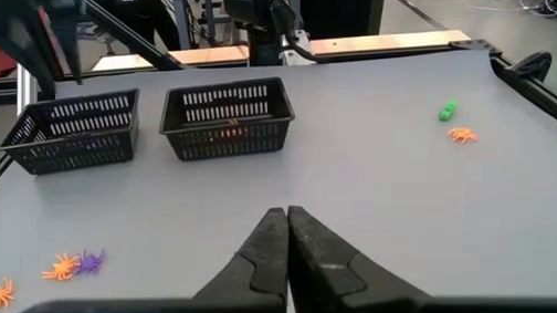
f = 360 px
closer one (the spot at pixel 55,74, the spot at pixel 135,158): the spot at pixel 135,158
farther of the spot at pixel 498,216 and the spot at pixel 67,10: the spot at pixel 498,216
